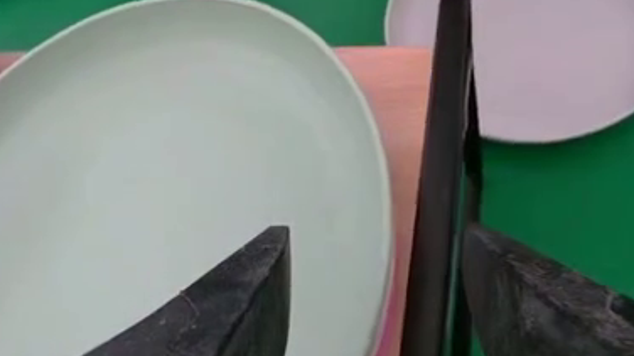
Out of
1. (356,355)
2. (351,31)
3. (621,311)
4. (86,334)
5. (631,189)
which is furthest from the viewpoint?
(351,31)

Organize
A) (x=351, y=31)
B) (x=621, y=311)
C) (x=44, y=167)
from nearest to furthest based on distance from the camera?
(x=621, y=311)
(x=44, y=167)
(x=351, y=31)

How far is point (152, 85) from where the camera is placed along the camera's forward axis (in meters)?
0.23

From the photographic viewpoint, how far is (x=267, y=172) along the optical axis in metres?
0.20

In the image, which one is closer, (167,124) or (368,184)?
(368,184)

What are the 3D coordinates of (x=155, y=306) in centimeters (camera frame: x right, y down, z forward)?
(-5.6, 4.5, 19.3)

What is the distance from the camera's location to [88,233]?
214 millimetres

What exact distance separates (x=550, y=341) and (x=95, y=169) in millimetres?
198

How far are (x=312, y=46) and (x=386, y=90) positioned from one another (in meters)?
0.06

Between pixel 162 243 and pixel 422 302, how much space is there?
99 mm

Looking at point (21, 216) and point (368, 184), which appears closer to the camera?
point (368, 184)

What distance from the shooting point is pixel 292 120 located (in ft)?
0.63

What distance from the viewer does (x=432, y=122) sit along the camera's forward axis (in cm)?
18.2

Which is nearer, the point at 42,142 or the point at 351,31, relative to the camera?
the point at 42,142

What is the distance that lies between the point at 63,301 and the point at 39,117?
0.08 meters

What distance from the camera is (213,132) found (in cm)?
21.2

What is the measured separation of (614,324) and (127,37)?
0.695ft

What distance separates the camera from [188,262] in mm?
197

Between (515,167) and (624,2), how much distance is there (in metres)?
0.14

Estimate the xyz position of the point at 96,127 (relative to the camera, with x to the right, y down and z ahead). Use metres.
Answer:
(-0.093, -0.021, 0.231)

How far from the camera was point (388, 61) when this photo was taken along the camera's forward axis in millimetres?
235

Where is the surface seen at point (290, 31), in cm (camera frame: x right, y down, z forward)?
(-0.9, -5.0, 18.5)

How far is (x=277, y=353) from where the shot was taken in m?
0.09
